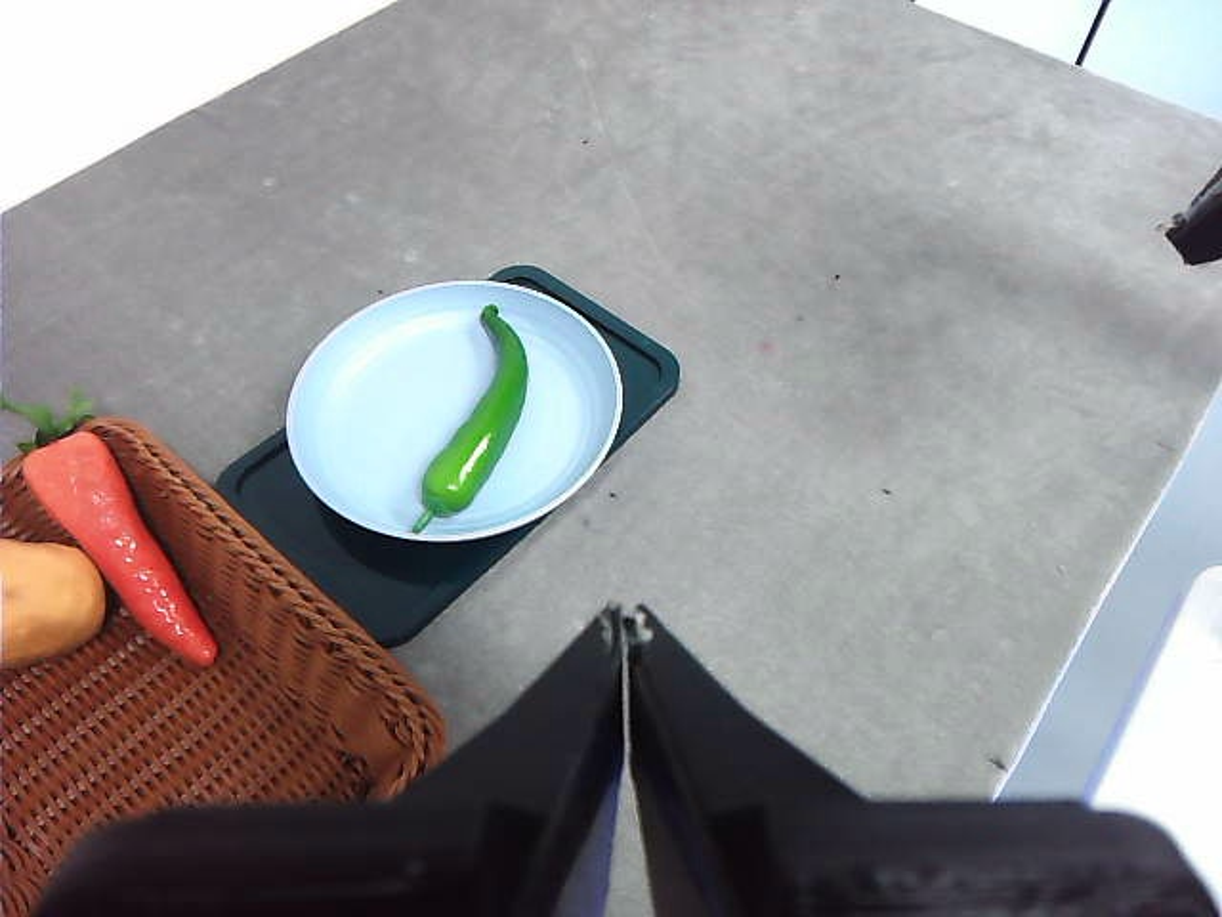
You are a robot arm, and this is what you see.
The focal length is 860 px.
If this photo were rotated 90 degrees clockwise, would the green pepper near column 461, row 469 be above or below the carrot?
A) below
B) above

A

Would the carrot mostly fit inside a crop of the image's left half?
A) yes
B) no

A

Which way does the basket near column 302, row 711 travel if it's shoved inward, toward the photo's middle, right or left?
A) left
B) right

B

